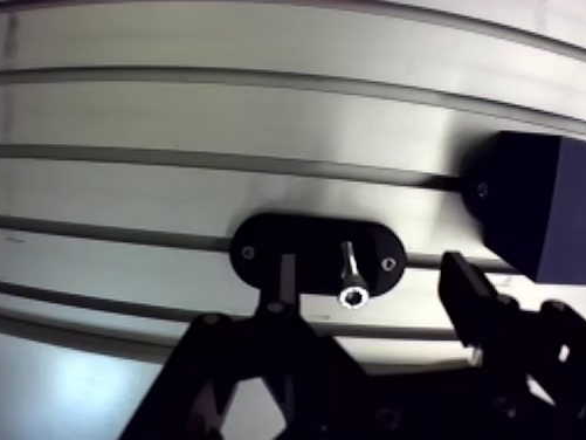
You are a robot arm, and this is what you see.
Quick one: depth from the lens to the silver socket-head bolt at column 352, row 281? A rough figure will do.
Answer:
around 222 mm
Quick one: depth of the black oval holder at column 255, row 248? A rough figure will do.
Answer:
around 255 mm
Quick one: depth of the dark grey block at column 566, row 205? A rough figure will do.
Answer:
around 190 mm
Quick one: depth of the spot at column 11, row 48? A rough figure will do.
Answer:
around 238 mm
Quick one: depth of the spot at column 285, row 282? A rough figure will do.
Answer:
around 153 mm
